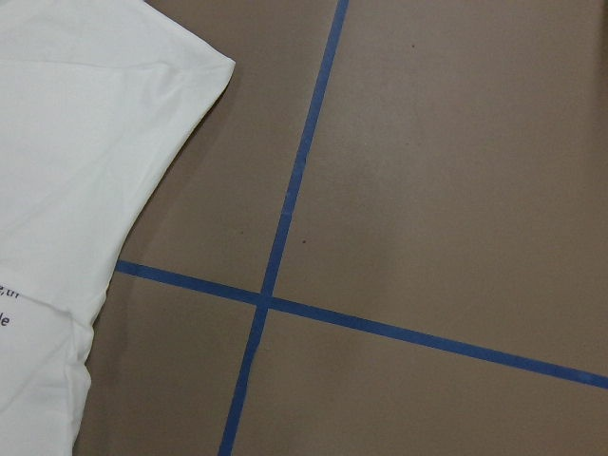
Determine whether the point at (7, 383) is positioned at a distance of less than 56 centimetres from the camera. yep
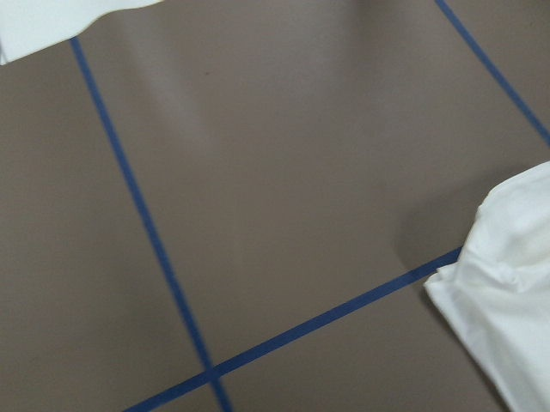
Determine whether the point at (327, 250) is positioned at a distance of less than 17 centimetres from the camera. nope
